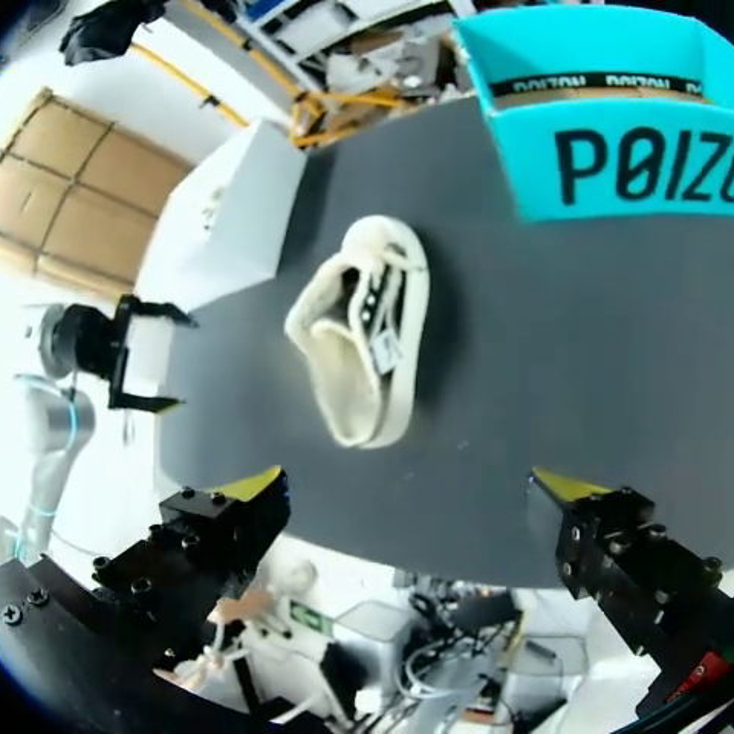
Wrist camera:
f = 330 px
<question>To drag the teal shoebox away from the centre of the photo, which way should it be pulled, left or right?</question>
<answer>Right</answer>
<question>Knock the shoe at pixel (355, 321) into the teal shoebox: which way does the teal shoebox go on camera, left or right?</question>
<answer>Right</answer>
